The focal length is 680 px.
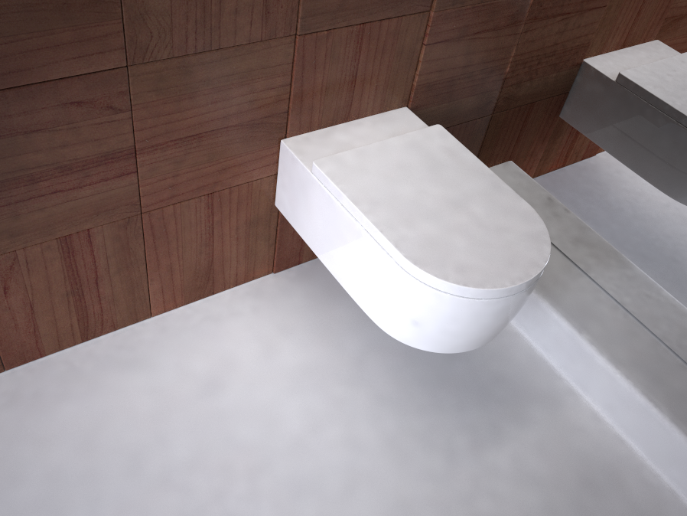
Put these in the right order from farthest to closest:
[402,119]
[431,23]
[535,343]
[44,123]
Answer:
[535,343] > [402,119] > [431,23] > [44,123]

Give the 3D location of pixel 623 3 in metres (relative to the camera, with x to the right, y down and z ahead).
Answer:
(0.55, -0.50, 1.36)

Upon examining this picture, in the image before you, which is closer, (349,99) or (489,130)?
(349,99)

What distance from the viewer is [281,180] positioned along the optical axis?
1.44 metres

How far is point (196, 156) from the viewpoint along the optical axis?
129cm

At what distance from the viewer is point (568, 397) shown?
1547 millimetres

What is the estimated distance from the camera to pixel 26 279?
1258 millimetres

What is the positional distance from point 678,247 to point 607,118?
0.31 m

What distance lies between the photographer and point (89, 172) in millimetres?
1180

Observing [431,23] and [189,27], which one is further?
[431,23]

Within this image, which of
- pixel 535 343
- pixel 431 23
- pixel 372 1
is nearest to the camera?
pixel 372 1

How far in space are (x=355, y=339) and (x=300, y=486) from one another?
39 cm

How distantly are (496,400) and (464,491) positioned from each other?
0.24 meters

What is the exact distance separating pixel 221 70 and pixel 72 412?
732 mm

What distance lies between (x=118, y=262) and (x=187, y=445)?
15.3 inches

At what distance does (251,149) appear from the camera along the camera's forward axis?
136cm

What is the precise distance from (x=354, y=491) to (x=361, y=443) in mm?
107

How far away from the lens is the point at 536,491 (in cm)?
137

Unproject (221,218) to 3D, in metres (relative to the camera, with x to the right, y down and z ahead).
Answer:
(-0.26, -0.08, 1.45)

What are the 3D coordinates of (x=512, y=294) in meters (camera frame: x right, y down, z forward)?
(0.29, 0.06, 1.16)

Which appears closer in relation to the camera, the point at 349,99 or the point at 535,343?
the point at 349,99

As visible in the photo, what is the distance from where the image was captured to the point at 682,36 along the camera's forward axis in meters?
1.28

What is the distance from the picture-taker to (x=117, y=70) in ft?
3.56
